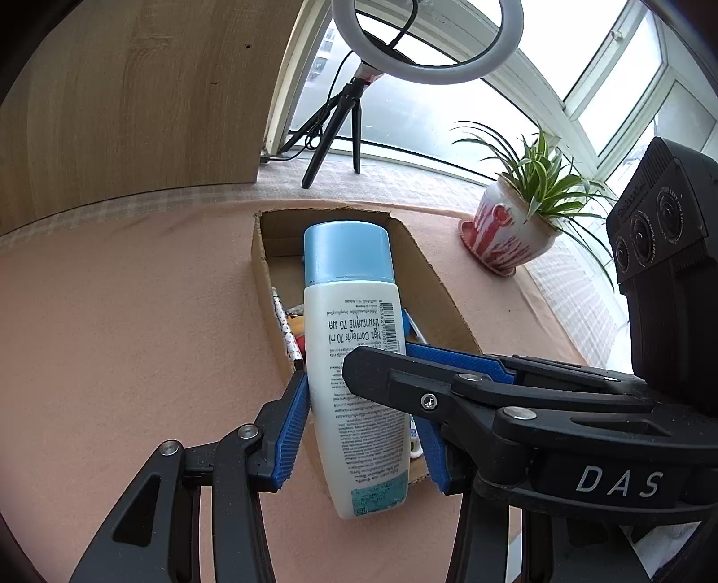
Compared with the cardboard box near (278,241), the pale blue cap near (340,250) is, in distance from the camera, closer.
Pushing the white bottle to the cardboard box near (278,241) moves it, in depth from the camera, farther
